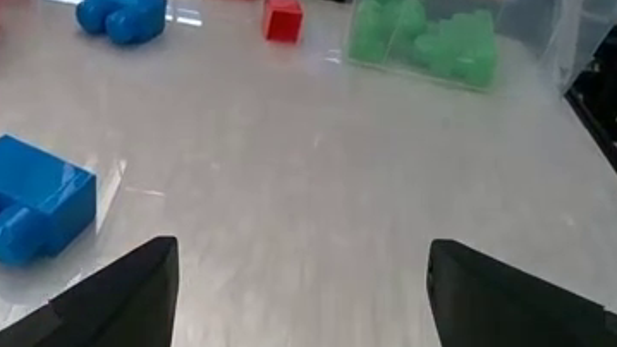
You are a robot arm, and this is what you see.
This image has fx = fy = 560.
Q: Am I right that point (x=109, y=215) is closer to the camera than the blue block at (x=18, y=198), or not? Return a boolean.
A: False
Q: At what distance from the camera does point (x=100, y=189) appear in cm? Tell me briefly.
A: Around 32.6 centimeters.
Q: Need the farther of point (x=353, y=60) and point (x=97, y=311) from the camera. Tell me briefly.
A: I'd go with point (x=353, y=60).
